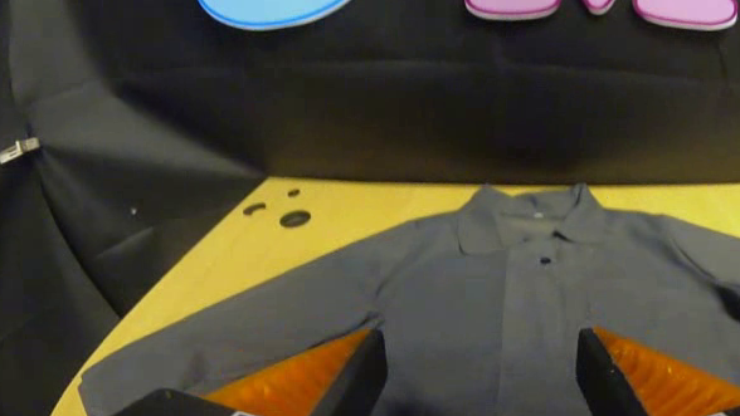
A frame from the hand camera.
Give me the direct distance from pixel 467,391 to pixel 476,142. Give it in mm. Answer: 416 millimetres
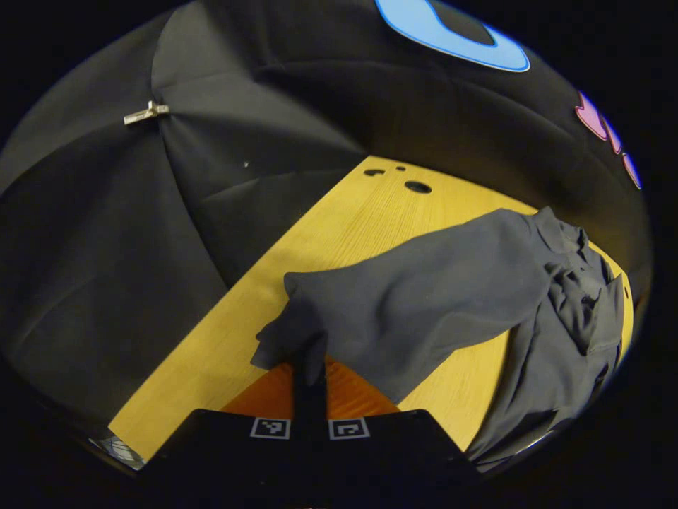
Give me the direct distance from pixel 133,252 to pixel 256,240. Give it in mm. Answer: 336 millimetres
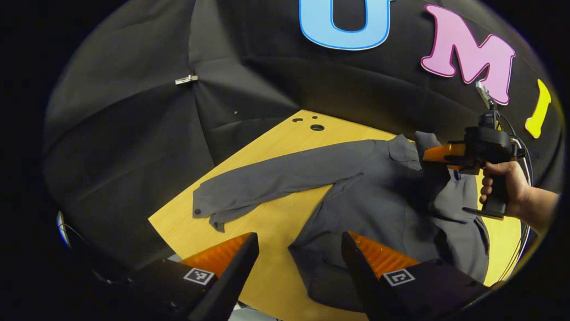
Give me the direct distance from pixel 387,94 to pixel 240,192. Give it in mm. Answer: 582 millimetres
